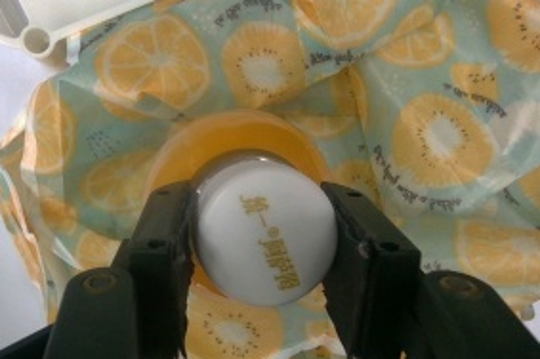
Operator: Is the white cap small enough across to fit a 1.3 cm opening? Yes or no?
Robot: No
